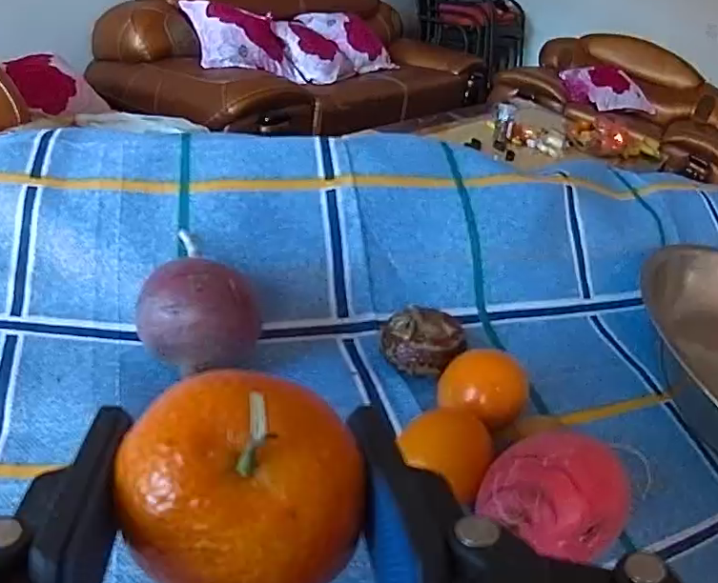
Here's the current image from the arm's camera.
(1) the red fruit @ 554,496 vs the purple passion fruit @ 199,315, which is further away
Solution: purple passion fruit
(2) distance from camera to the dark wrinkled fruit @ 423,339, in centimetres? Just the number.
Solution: 26.0
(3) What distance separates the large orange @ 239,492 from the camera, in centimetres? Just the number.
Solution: 8.6
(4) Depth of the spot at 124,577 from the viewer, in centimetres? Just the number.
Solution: 15.5
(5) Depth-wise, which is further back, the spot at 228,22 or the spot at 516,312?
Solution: spot at 228,22
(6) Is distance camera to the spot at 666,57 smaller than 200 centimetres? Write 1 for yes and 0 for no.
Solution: 0
